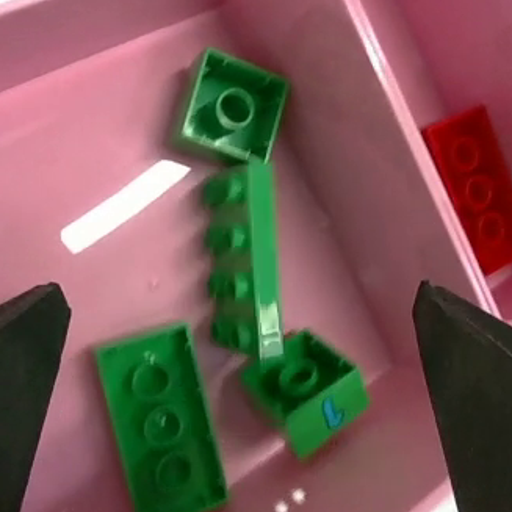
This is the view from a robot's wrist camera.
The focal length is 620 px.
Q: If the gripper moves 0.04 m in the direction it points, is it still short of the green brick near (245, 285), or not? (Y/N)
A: N
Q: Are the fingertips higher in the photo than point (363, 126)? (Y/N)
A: N
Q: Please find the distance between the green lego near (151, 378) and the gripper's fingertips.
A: Around 7.1 cm
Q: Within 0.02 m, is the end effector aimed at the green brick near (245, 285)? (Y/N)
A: N
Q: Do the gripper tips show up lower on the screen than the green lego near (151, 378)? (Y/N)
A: N
